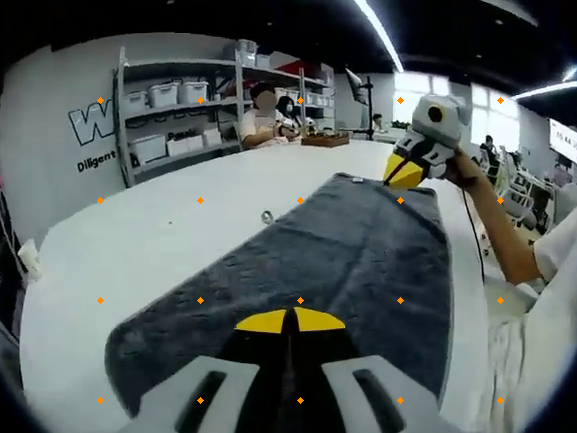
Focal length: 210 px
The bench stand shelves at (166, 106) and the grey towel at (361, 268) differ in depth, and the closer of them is the grey towel.
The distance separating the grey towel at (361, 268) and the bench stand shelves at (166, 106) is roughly 7 ft.
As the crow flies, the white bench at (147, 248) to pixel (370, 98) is 8 ft.
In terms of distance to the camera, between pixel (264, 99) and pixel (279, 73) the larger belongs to pixel (279, 73).
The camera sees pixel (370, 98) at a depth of 6 ft.
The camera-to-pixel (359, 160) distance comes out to 3 ft.
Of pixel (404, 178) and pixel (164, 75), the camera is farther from pixel (164, 75).
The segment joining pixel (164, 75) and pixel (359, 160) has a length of 9 ft.
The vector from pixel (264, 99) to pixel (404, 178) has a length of 5 ft.
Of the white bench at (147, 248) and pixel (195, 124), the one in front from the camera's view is the white bench at (147, 248).
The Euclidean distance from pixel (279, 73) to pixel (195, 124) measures 5 ft.
